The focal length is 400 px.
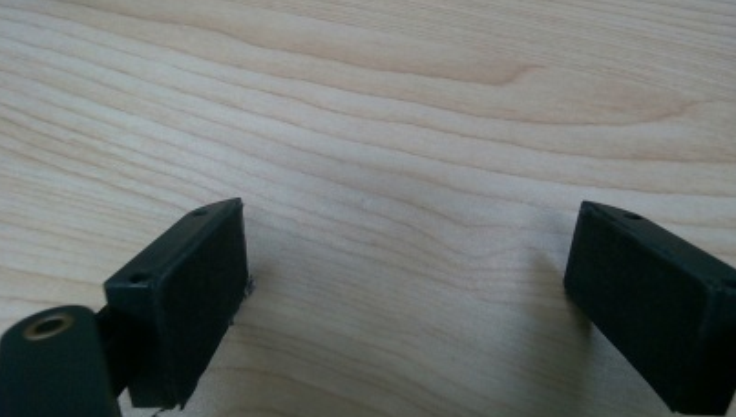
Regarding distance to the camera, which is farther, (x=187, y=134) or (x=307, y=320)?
(x=187, y=134)

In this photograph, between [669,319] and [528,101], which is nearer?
[669,319]

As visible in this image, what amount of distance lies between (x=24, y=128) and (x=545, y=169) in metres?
0.163

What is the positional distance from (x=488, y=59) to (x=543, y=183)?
0.167 ft

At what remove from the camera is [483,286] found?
0.102 meters

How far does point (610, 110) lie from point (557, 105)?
0.055 feet

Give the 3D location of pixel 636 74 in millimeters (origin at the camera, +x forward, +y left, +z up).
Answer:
(134, -92, 46)

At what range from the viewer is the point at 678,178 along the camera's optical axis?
0.380 feet

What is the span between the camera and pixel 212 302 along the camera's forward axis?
0.075m

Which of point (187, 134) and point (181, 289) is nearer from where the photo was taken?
point (181, 289)

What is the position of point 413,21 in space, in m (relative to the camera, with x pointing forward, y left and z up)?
(0.147, -0.017, 0.070)

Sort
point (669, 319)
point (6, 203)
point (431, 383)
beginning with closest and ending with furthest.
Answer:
1. point (669, 319)
2. point (431, 383)
3. point (6, 203)

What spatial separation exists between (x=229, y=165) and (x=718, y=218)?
0.140m

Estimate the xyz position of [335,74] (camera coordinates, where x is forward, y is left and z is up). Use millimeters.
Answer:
(135, 11, 46)

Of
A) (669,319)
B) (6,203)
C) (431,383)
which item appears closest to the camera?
(669,319)

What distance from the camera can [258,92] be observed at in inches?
5.19

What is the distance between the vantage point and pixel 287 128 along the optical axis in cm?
12.5

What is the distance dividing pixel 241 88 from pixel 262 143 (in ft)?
0.081

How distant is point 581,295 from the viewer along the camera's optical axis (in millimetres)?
93

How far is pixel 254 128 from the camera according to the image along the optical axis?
0.125m

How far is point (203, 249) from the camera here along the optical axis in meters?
0.072

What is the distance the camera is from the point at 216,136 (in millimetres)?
124
